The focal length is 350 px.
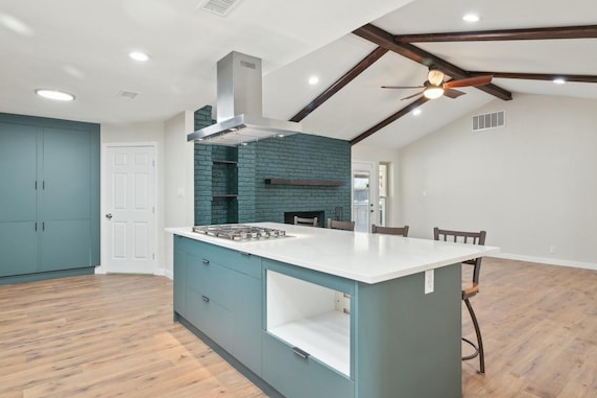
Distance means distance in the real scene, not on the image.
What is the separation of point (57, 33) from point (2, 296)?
3537mm

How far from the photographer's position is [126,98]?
413cm

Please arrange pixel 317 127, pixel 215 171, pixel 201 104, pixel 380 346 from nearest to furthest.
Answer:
pixel 380 346 → pixel 201 104 → pixel 215 171 → pixel 317 127

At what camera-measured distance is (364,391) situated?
1.53 m

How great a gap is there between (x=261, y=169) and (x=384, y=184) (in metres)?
3.92

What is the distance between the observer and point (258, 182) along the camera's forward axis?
6.44 meters

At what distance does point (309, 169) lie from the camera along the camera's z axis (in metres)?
7.23

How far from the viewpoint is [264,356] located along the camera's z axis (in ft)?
6.82

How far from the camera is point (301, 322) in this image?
217 cm

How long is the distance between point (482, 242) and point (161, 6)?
2691mm

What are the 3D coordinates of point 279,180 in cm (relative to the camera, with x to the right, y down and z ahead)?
(-36, -35, 647)

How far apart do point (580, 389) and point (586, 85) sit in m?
4.62

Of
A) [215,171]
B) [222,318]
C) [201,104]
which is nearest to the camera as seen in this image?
[222,318]

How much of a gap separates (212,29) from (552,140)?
6.29 m

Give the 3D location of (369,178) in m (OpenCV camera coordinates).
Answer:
(1.75, -0.52, 8.58)

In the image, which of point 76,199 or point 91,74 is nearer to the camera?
point 91,74

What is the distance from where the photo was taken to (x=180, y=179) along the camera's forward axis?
492 cm

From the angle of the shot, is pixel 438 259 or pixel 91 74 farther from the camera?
pixel 91 74

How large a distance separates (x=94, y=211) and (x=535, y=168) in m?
7.62

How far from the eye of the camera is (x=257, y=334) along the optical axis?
2.14 meters

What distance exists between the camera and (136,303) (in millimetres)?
3986

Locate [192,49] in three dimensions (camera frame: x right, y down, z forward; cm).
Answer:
(-87, -123, 284)

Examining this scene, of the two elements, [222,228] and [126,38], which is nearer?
[126,38]
